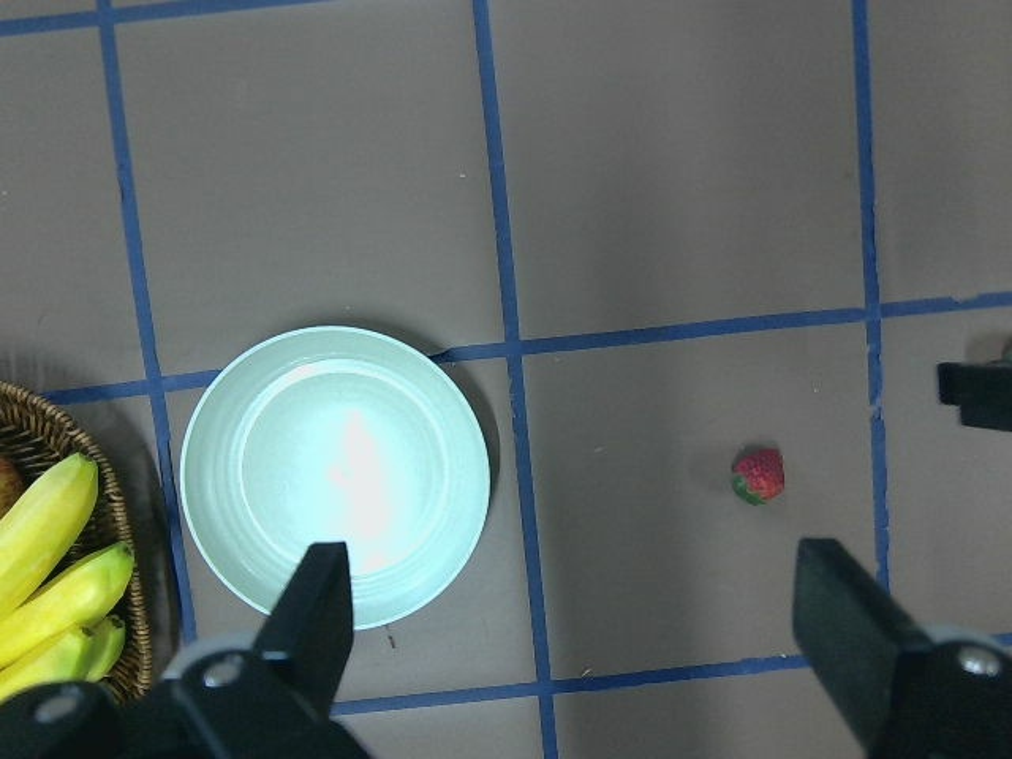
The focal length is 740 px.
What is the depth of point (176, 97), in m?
0.47
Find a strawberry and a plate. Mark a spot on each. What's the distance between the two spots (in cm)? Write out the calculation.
Strawberry: pixel (756, 475), depth ~ 47.1 cm
Plate: pixel (332, 434), depth ~ 48.8 cm
Difference across the image ~ 27.5 cm
Depth difference = 48.8 - 47.1 = 1.7 cm
Distance = sqrt(difference across the image**2 + depth difference**2) = sqrt(27.5**2 + 1.7**2) = 27.6 cm
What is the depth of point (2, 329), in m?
0.48
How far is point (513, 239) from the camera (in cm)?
48.1
